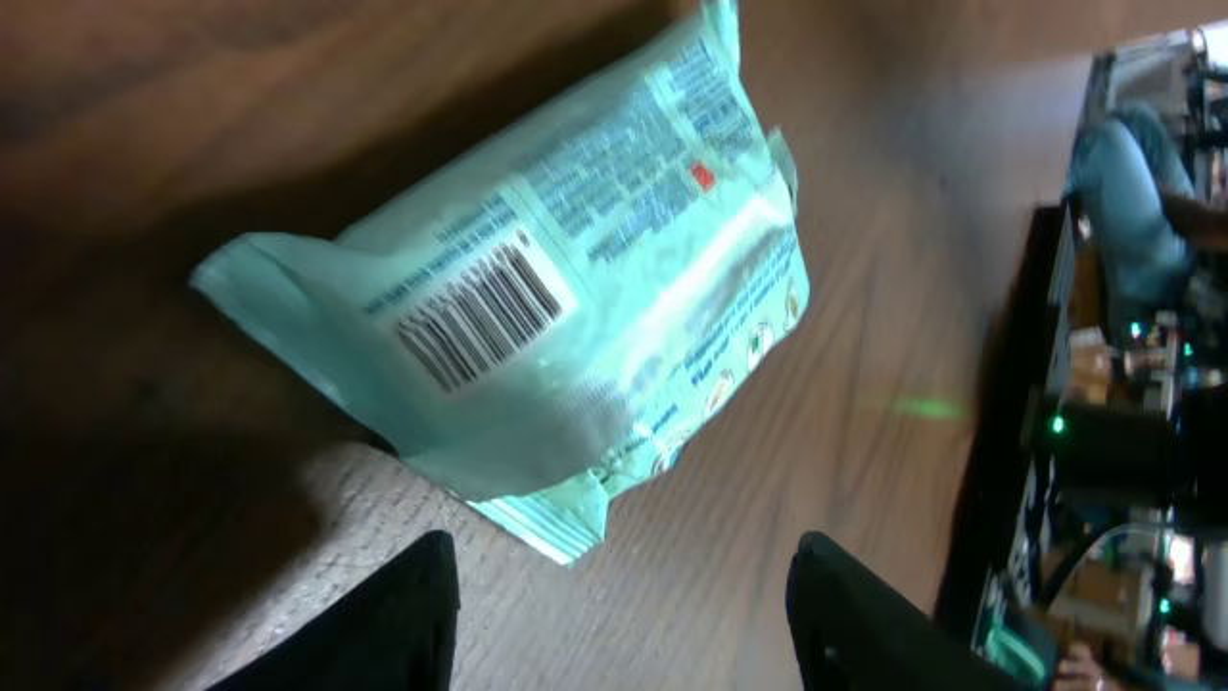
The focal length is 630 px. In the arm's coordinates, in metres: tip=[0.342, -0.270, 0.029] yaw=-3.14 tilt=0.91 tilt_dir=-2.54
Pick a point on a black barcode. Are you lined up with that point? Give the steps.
Black barcode: at (486, 315)
Going straight down, the gripper lands at: (471, 518)
Gap right in the image ≈ -0.016 m (measured in the arm's xy plane; from this camera angle, the point appears right of the landing spot)
Gap up in the image ≈ 0.037 m
Image right, in the arm's axes = (cos(yaw), sin(yaw)) = (cos(-3.14), sin(-3.14)) = (-1.000, -0.002)
Image up, in the arm's axes = (-sin(yaw), cos(yaw)) = (0.002, -1.000)
Move = gap right * image right + gap up * image up = -0.016 * (-1.000, -0.002) + 0.037 * (0.002, -1.000) = (0.016, -0.037) m
Goal = tip + move = (0.342, -0.270) + (0.016, -0.037) = (0.358, -0.307) m
Distance to move = sqrt(0.016^2 + (-0.037)^2) = 0.040 m
Lined up (within 0.02 m)? 0.040 >= 0.02, so no
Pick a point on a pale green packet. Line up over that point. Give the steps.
Pale green packet: at (574, 250)
Going straight down, the gripper lands at: (471, 518)
Gap right in the image ≈ 0.000 m
Gap up in the image ≈ 0.049 m
Image right, in the arm's axes = (cos(yaw), sin(yaw)) = (cos(-3.14), sin(-3.14)) = (-1.000, -0.002)
Image up, in the arm's axes = (-sin(yaw), cos(yaw)) = (0.002, -1.000)
Move = gap right * image right + gap up * image up = 0.000 * (-1.000, -0.002) + 0.049 * (0.002, -1.000) = (0.000, -0.049) m
Goal = tip + move = (0.342, -0.270) + (0.000, -0.049) = (0.342, -0.319) m
Distance to move = sqrt(0.000^2 + (-0.049)^2) = 0.049 m
Lined up before the move (within 0.02 m)? 0.049 >= 0.02, so no
